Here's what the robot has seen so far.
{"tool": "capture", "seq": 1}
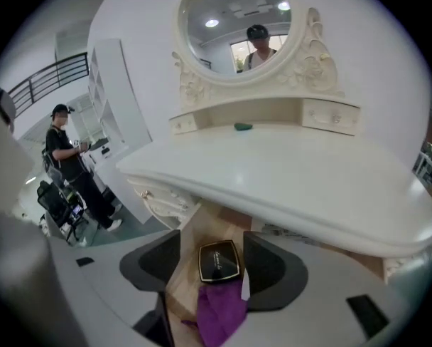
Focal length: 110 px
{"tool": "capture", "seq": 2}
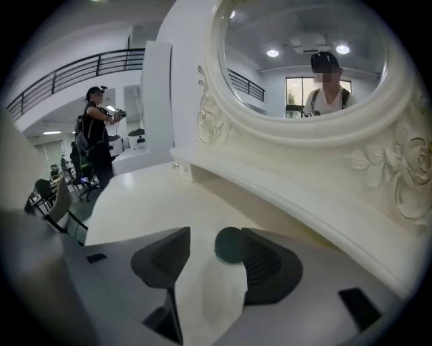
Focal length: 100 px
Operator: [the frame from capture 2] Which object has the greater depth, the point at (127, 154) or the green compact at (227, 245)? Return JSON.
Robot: {"value": "point at (127, 154)"}
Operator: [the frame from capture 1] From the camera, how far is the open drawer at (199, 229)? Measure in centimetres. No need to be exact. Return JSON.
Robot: {"value_cm": 18}
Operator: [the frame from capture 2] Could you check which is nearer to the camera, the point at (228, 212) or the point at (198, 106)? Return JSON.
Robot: {"value": "point at (228, 212)"}
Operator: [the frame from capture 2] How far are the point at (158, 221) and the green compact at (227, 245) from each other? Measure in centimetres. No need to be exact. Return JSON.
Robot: {"value_cm": 14}
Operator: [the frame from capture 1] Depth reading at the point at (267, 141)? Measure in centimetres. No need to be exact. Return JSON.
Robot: {"value_cm": 20}
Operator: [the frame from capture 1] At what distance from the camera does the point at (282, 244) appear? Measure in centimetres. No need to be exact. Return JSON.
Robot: {"value_cm": 7}
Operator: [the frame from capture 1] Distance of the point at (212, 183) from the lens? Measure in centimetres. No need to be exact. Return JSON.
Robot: {"value_cm": 13}
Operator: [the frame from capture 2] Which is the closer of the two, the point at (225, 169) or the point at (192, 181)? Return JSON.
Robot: {"value": "point at (225, 169)"}
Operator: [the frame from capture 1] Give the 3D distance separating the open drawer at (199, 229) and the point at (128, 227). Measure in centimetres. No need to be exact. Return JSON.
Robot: {"value_cm": 143}
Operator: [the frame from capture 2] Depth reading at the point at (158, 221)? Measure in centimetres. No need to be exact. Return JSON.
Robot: {"value_cm": 18}
